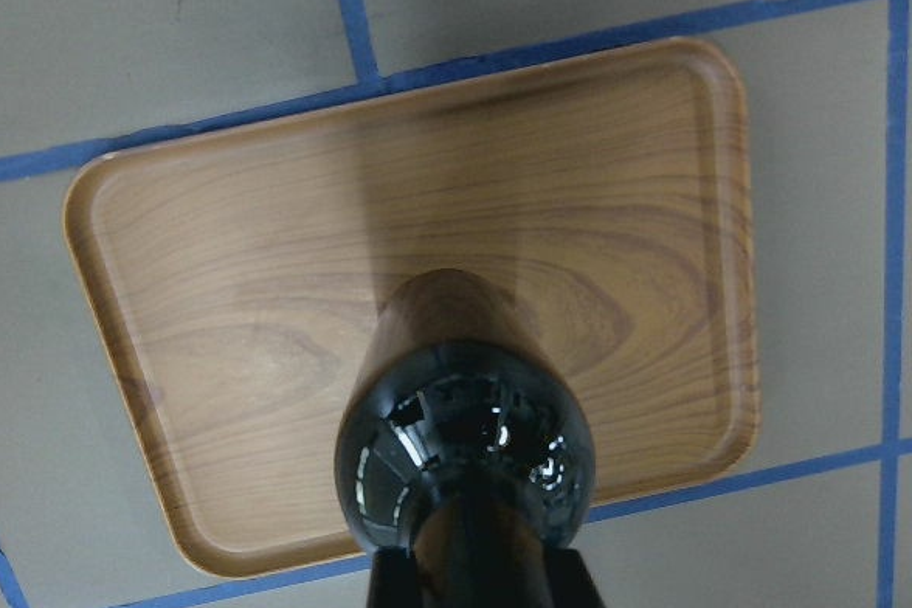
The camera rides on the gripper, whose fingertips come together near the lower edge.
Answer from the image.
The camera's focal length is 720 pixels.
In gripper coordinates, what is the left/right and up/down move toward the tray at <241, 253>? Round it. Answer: 10 centimeters to the left; 8 centimeters up
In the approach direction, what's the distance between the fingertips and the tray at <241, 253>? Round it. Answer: 18 centimeters
